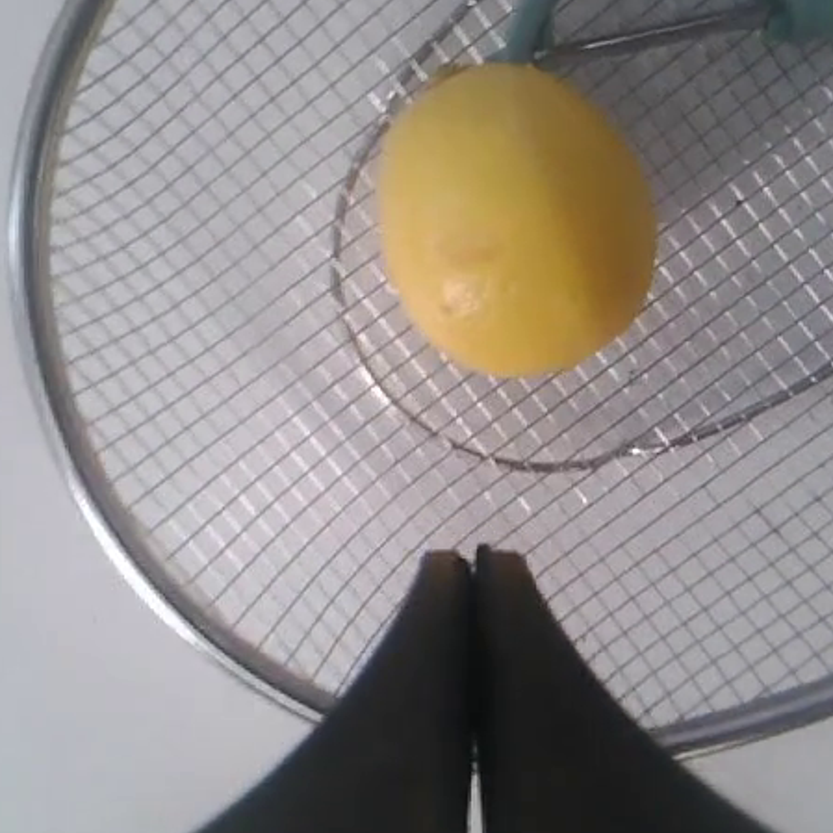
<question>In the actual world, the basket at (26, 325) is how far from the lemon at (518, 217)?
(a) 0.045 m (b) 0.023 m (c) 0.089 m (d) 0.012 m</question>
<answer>(c) 0.089 m</answer>
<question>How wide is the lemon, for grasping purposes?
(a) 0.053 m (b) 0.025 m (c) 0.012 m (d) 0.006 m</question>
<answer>(a) 0.053 m</answer>
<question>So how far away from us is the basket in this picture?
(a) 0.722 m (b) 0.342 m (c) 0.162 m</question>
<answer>(c) 0.162 m</answer>
